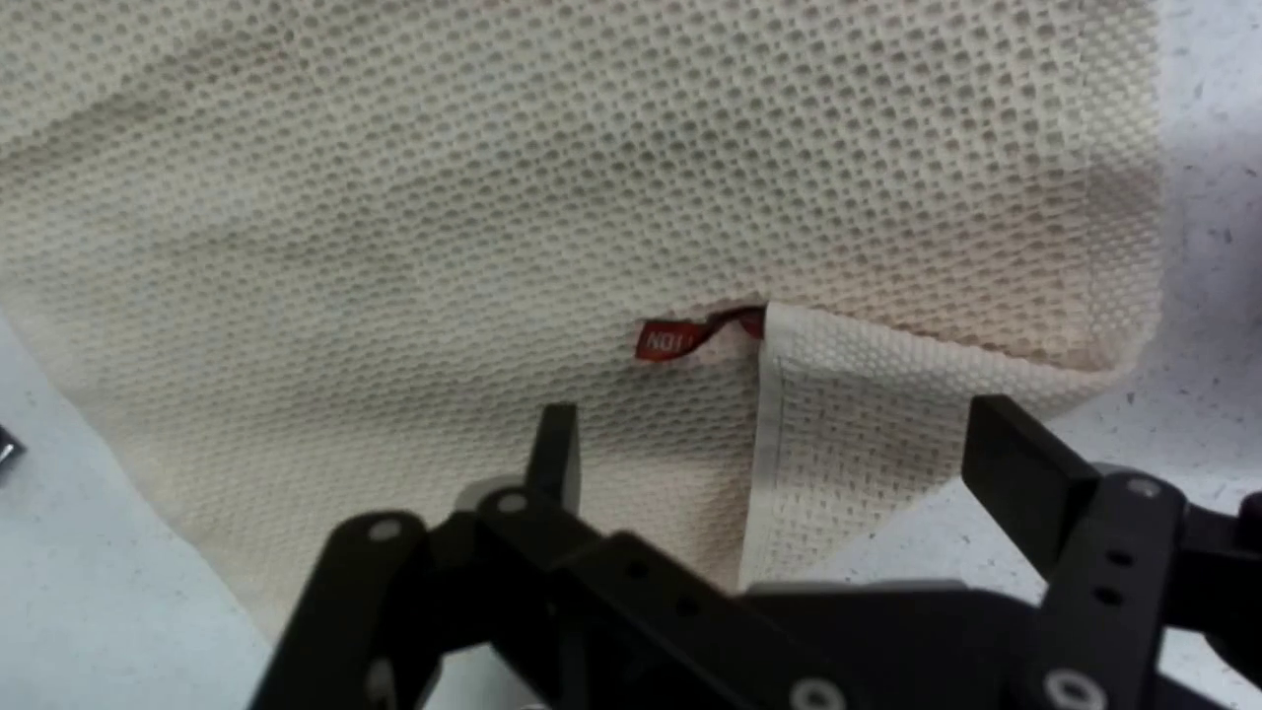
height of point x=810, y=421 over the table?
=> It's 0.6 inches up.
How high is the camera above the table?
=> The camera is at 7.4 inches.
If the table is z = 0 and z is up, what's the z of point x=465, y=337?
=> Its height is 0.0 inches.
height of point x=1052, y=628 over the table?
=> It's 5.1 inches up.
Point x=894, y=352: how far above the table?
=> Its height is 0.6 inches.
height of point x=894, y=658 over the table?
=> Its height is 5.2 inches.
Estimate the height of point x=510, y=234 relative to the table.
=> Its height is 0.0 inches.
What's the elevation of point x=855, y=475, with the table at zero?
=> It's 0.7 inches up.
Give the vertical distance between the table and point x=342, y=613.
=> Its height is 5.3 inches.
